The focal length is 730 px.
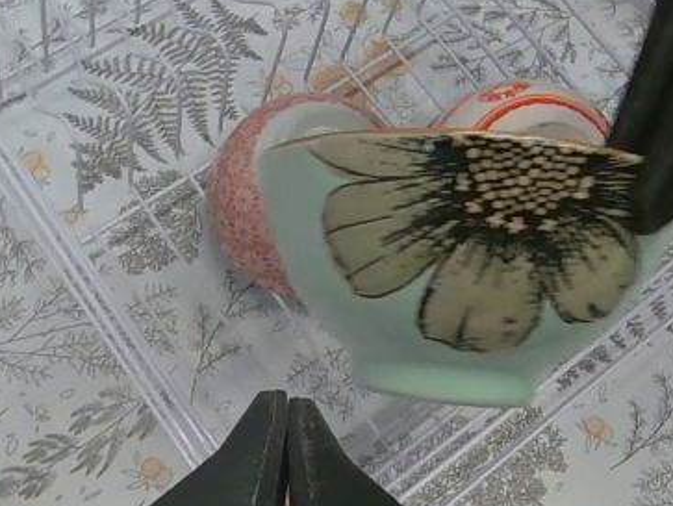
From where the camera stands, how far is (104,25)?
461 millimetres

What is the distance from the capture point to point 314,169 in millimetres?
172

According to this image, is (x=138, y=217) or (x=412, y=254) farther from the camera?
(x=138, y=217)

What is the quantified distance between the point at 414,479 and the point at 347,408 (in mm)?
53

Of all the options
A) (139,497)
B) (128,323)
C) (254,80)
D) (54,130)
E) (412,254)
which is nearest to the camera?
(412,254)

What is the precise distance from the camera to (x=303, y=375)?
1.324 ft

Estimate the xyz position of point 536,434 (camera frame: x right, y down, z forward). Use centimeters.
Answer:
(11.3, 10.3, 41.0)

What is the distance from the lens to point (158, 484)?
0.37 m

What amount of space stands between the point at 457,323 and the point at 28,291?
300 millimetres

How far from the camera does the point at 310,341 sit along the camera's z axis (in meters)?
0.41

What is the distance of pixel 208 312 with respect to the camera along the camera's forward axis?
408 mm

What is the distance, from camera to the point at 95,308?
0.39 m

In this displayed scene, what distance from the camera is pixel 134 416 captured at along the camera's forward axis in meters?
0.38

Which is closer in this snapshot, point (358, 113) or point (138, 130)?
point (358, 113)

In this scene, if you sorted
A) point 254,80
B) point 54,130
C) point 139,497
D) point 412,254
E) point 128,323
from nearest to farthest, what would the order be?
point 412,254, point 139,497, point 128,323, point 54,130, point 254,80

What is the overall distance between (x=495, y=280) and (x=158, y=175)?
303 mm

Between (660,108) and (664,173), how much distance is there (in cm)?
1.5

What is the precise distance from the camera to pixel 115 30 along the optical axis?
1.513 ft

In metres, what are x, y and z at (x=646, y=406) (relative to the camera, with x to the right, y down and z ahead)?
(0.180, 0.090, 0.425)

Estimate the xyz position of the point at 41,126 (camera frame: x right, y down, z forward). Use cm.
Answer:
(-17.6, -7.5, 43.2)

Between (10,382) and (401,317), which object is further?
(10,382)

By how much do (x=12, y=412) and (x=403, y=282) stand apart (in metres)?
0.29
